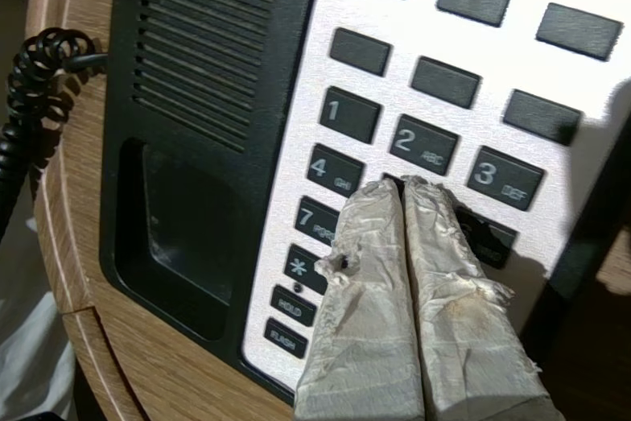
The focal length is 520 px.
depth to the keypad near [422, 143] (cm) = 12
